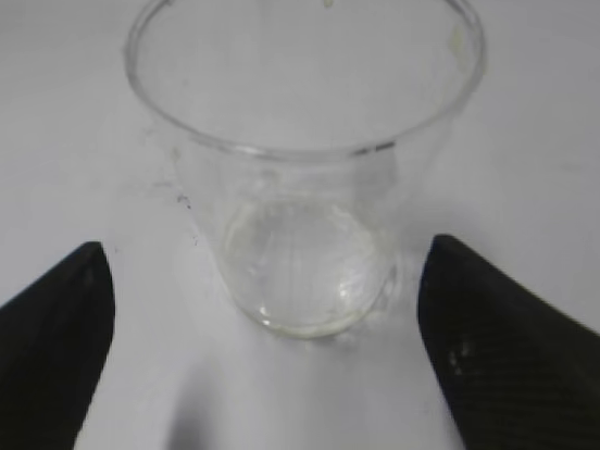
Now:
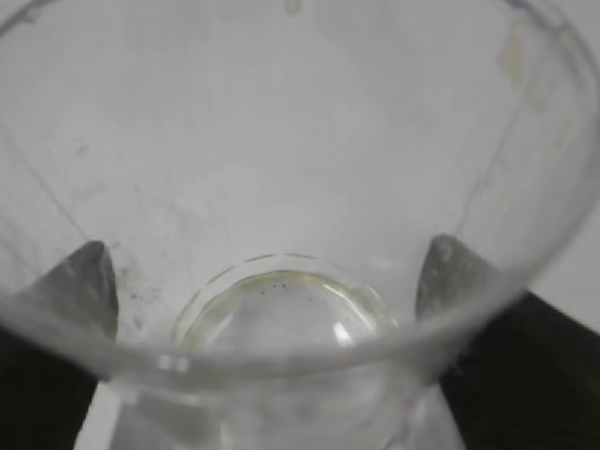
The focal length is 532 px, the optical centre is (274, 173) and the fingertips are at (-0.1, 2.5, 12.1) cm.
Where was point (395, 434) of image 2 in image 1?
[377, 300]
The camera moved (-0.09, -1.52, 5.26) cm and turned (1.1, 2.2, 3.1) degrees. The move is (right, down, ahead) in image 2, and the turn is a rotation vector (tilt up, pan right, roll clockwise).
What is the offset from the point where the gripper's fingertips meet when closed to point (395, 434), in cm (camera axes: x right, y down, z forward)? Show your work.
Match in image 1: (377, 300)
Lens distortion: small
Without the rotation = (377, 300) rotated by (-1.1, -2.2, -3.1) degrees = (363, 305)
Disparity in y = 305 - 434 = -129 px
Pixels from centre = 305 - 173 = 132 px
Depth = (focal length · move down - pixels from centre · move ahead) / disparity = (532 · (-1.52) - 132 · 5.26) / (-129) = (-808.64 - 694.32) / (-129) = -1502.96 / (-129) = 11.7 cm
Right of the camera = (x - centre x) · depth / focal length = (395 - 274) · 11.7 / 532 = 2.7 cm
Down from the camera = (y - centre y) · depth / focal length = (434 - 173) · 11.7 / 532 = 5.7 cm
From the fingertips = (right, down, depth) - fingertips = (2.7, 5.7, 11.7) - (-0.1, 2.5, 12.1) = (2.8, 3.2, -0.4) cm
Between the fingers? no
